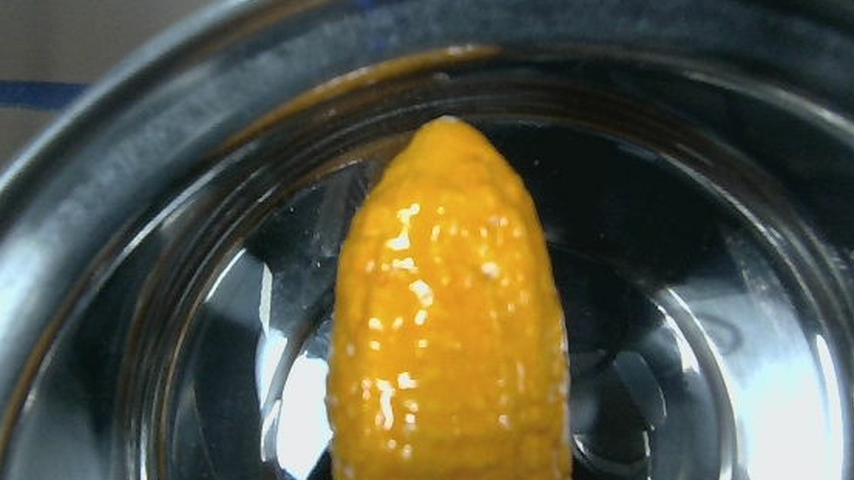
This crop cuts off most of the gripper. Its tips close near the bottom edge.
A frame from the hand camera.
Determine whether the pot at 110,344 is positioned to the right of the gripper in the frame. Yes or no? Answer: No.
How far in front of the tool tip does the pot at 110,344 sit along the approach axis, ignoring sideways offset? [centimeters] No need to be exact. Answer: 1 centimeter.
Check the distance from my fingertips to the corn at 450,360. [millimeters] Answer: 54 millimeters.
